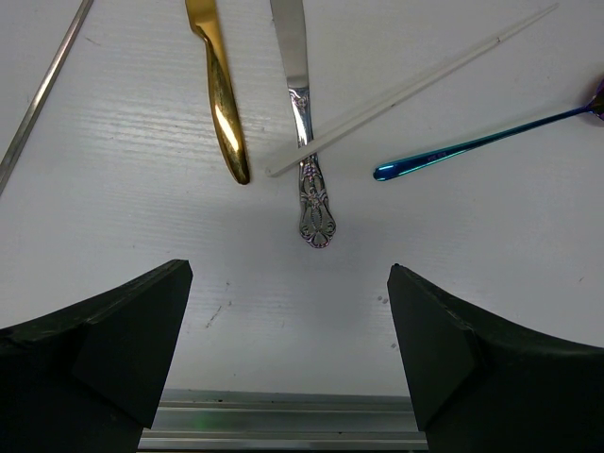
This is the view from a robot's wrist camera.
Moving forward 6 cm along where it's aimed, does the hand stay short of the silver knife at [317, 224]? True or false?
true
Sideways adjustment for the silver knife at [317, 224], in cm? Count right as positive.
1.6
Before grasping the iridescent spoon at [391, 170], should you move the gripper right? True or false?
true
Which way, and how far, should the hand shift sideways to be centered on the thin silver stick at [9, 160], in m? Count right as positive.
-0.188
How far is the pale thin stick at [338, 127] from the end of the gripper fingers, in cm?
14.1
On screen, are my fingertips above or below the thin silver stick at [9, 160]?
below
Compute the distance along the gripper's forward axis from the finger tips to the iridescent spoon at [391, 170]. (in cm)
11.9
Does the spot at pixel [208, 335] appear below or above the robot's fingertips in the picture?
below
